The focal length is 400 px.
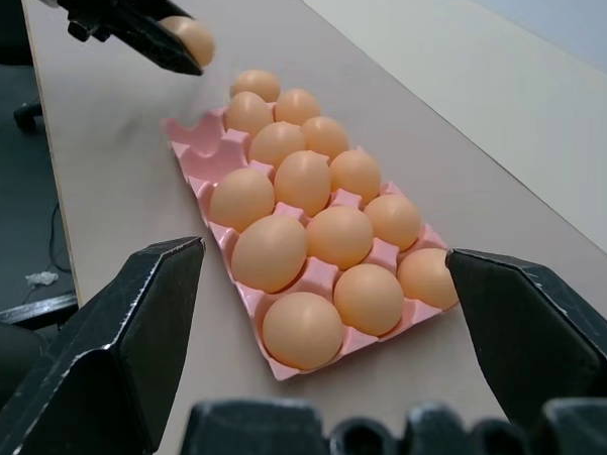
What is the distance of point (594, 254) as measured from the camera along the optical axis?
12.36 inches

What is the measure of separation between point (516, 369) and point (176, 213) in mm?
257

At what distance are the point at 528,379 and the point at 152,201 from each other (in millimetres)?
275

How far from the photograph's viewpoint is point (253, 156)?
289mm

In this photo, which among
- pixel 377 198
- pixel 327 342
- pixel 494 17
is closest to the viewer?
pixel 327 342

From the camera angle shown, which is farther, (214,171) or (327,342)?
(214,171)

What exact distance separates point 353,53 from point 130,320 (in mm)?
537

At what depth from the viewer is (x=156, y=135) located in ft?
1.152

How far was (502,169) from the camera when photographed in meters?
0.383

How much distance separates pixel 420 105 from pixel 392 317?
313mm

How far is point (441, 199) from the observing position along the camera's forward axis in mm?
341

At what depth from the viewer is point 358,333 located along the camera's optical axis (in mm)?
211

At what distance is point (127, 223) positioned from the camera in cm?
27.7

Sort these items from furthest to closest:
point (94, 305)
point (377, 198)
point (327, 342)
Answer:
point (377, 198), point (327, 342), point (94, 305)

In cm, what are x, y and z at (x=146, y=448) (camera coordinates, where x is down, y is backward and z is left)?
(3.7, -6.6, 2.6)

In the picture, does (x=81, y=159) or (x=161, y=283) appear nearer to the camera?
(x=161, y=283)

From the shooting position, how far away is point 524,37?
2.194 feet

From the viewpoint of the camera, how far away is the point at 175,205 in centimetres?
29.7

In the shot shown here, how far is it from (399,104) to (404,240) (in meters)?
0.246

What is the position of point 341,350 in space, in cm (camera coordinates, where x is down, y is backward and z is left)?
(6.3, -20.4, -2.0)

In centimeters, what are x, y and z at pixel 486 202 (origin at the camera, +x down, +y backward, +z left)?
(-2.2, -34.6, -15.8)

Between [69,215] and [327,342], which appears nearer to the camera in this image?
[327,342]
